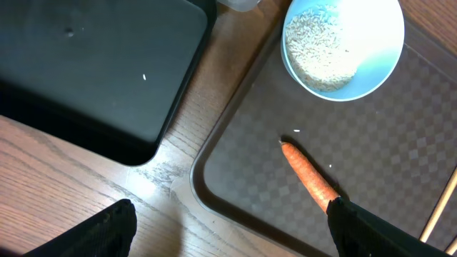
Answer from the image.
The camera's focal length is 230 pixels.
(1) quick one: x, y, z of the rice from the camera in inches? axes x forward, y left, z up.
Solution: 9.8, -4.0, 2.8
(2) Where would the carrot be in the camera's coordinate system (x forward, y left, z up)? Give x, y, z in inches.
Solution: 10.5, -4.2, -2.9
